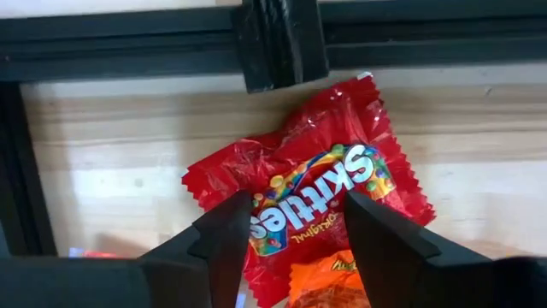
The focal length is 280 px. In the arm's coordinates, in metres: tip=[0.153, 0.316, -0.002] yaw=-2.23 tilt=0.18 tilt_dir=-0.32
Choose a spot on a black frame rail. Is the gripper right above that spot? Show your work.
Black frame rail: at (316, 38)
Going straight down, the gripper lands at: (300, 204)
Gap right in the picture ~ 0.004 m
Gap up in the picture ~ 0.057 m
Picture right, in the arm's axes = (cos(yaw), sin(yaw)) = (cos(-2.23), sin(-2.23)) = (-0.612, -0.790)
Picture up, in the arm's axes = (-sin(yaw), cos(yaw)) = (0.790, -0.612)
Move = gap right * picture right + gap up * picture up = 0.004 * (-0.612, -0.790) + 0.057 * (0.790, -0.612) = (0.043, -0.038) m
New position = tip + move = (0.153, 0.316) + (0.043, -0.038) = (0.196, 0.278) m
Distance to move = sqrt(0.043**2 + (-0.038)**2) = 0.057 m
Lined up (within 0.02 m)? 0.057 >= 0.02, so no
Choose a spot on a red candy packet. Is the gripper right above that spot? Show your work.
Red candy packet: at (331, 154)
Going straight down, the gripper lands at: (300, 204)
Gap right in the picture ~ 0.011 m
Gap up in the picture ~ 0.022 m
Picture right, in the arm's axes = (cos(yaw), sin(yaw)) = (cos(-2.23), sin(-2.23)) = (-0.612, -0.790)
Picture up, in the arm's axes = (-sin(yaw), cos(yaw)) = (0.790, -0.612)
Move = gap right * picture right + gap up * picture up = 0.011 * (-0.612, -0.790) + 0.022 * (0.790, -0.612) = (0.011, -0.022) m
New position = tip + move = (0.153, 0.316) + (0.011, -0.022) = (0.164, 0.294) m
Distance to move = sqrt(0.011**2 + (-0.022)**2) = 0.025 m
Lined up (within 0.02 m)? 0.025 >= 0.02, so no
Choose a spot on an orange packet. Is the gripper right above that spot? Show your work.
Orange packet: at (326, 281)
Going straight down, the gripper lands at: (300, 204)
Gap right in the picture ~ 0.009 m
Gap up in the picture ~ -0.023 m
Picture right, in the arm's axes = (cos(yaw), sin(yaw)) = (cos(-2.23), sin(-2.23)) = (-0.612, -0.790)
Picture up, in the arm's axes = (-sin(yaw), cos(yaw)) = (0.790, -0.612)
Move = gap right * picture right + gap up * picture up = 0.009 * (-0.612, -0.790) + (-0.023) * (0.790, -0.612) = (-0.024, 0.007) m
New position = tip + move = (0.153, 0.316) + (-0.024, 0.007) = (0.129, 0.323) m
Distance to move = sqrt((-0.024)**2 + 0.007**2) = 0.025 m
Lined up (within 0.02 m)? 0.025 >= 0.02, so no
